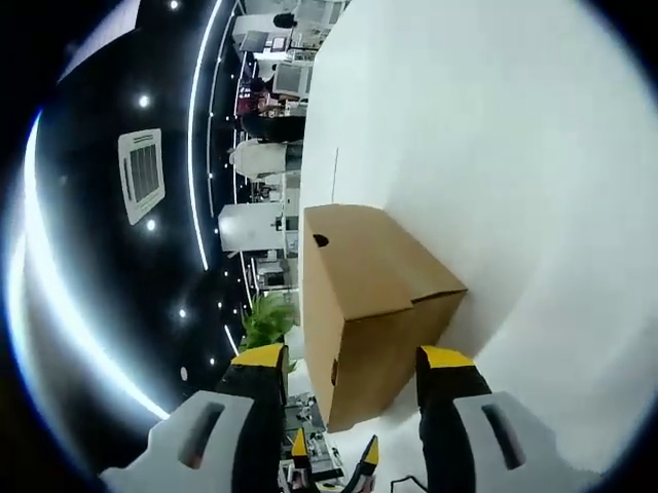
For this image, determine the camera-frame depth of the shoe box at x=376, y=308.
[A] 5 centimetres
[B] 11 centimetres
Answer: B
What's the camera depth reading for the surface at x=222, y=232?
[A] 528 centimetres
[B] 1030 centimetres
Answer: A
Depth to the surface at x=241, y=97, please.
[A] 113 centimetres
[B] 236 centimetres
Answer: B
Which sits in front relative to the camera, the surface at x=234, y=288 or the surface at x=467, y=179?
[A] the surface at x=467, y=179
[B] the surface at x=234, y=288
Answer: A
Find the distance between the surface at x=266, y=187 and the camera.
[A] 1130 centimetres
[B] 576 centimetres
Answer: B
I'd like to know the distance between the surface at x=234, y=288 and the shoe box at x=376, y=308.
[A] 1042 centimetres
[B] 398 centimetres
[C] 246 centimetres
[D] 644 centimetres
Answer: D
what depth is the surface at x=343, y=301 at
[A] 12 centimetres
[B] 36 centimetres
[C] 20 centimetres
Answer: A
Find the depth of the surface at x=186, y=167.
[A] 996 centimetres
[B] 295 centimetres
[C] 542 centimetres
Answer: B
